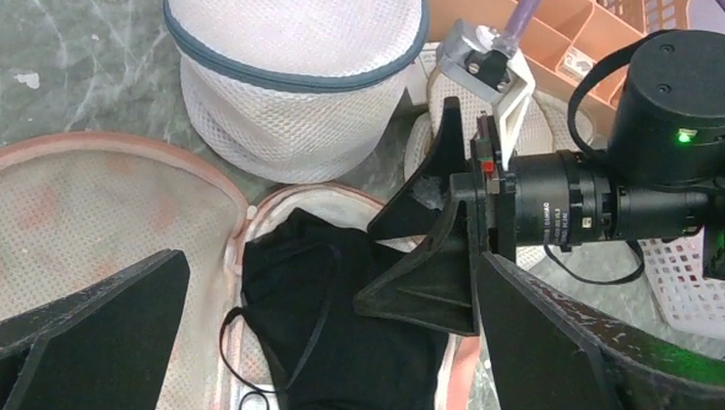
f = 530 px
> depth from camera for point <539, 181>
28.1 cm.
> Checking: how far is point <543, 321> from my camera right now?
9.9 cm.
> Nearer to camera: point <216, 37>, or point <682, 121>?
Point <682, 121>.
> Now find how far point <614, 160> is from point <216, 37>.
22.2 cm.
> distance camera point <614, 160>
27.0 cm.
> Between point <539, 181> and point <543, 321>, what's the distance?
19.5 cm.
